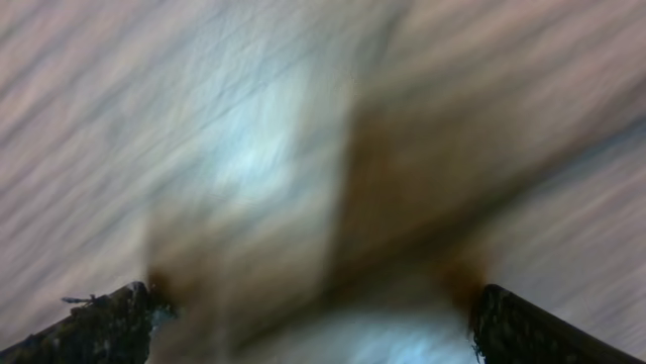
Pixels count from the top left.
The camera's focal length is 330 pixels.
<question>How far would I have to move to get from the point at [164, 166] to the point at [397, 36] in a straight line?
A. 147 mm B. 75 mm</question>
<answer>B</answer>
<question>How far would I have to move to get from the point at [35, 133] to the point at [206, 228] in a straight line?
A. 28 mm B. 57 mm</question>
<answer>B</answer>
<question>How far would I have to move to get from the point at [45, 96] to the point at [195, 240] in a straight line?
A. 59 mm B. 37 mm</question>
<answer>A</answer>
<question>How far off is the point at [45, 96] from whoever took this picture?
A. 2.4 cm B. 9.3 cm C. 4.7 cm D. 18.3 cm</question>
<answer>B</answer>
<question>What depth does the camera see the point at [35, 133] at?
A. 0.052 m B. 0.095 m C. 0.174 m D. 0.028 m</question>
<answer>B</answer>
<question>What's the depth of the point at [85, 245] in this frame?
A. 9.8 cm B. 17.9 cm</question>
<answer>A</answer>
